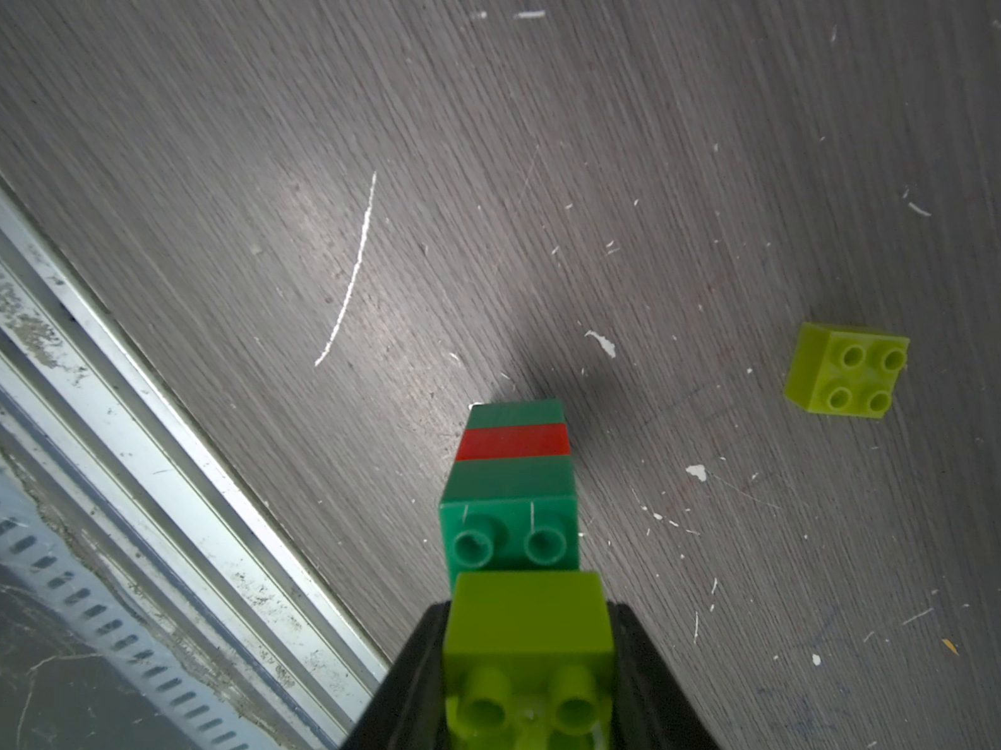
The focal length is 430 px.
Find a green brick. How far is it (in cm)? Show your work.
Pixel: (506, 511)
Endpoints: (440, 525), (576, 507)
Size in the image = √((576 − 440)² + (525 − 507)²) = 137 px
Real size ≈ 3.1 cm
Distance = focal length × real size / size in the image = 430 × 3.1 / 137 = 9.7 cm
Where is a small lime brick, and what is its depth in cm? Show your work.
Pixel: (847, 361)
Endpoints: (837, 414), (855, 327)
Size in the image = √((855 − 837)² + (414 − 327)²) = 89 px
Real size ≈ 3.2 cm
Distance = focal length × real size / size in the image = 430 × 3.2 / 89 = 15.5 cm
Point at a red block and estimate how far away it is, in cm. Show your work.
Pixel: (511, 440)
Endpoints: (459, 445), (568, 438)
Size in the image = √((568 − 459)² + (445 − 438)²) = 109 px
Real size ≈ 3.1 cm
Distance = focal length × real size / size in the image = 430 × 3.1 / 109 = 12.2 cm
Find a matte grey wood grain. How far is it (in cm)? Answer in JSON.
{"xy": [191, 132], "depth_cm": 15.7}
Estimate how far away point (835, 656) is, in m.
0.233
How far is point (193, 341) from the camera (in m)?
0.180
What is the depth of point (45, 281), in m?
0.172
